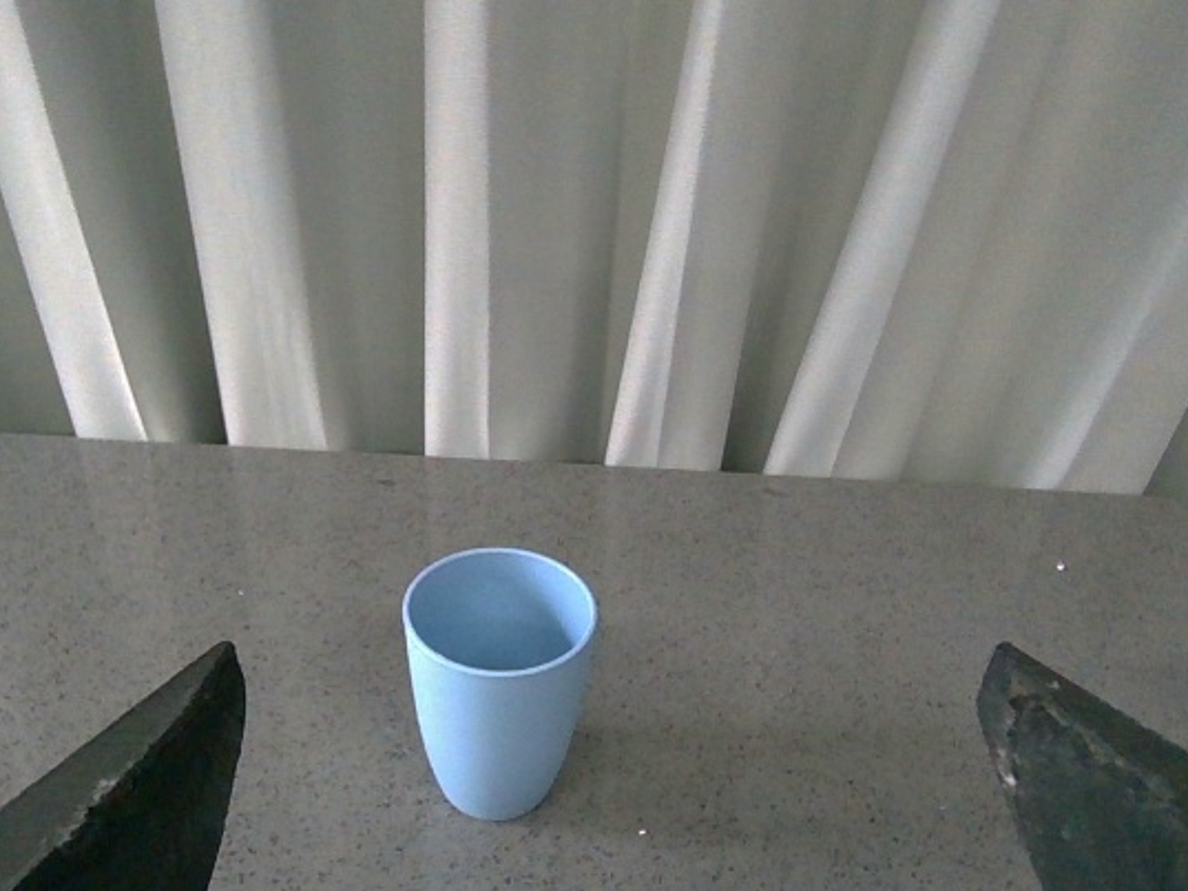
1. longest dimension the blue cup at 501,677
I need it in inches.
4.7
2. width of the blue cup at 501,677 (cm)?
6.9
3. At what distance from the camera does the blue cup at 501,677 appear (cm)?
32.7
